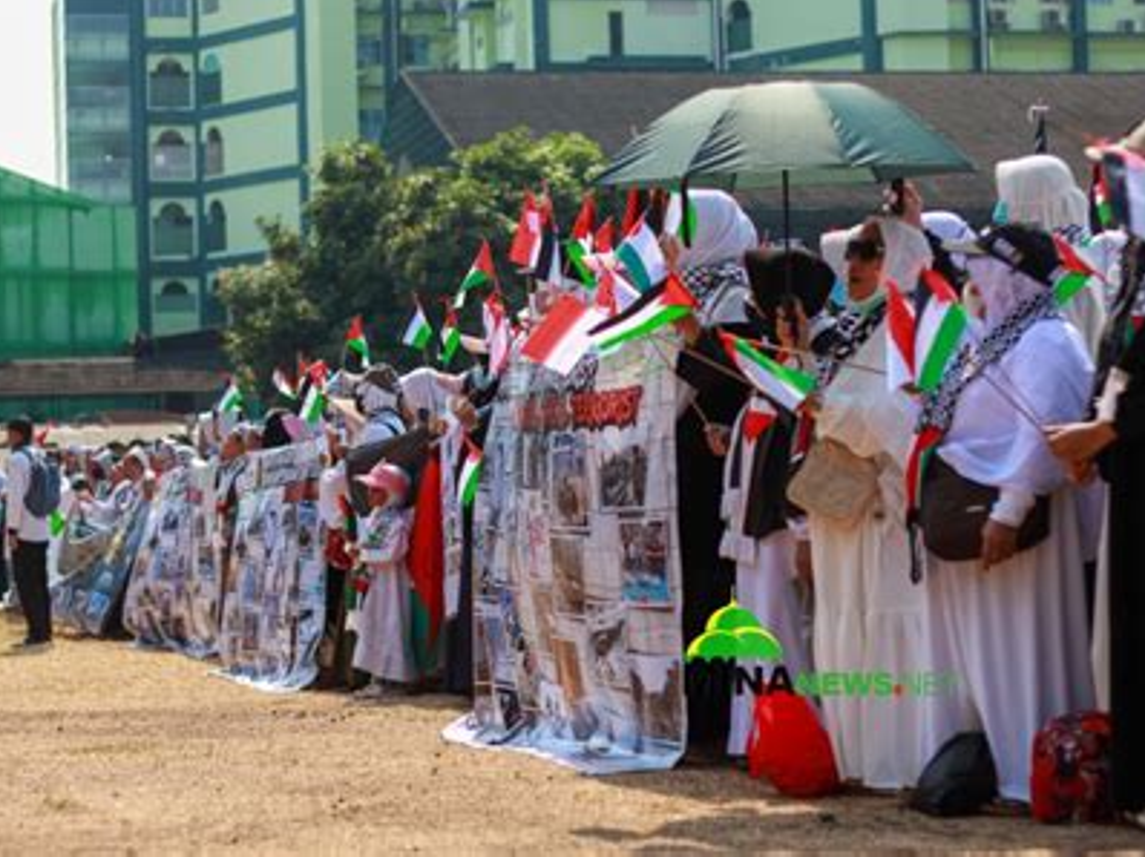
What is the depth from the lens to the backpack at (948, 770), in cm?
868.8
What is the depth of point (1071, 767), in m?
8.281
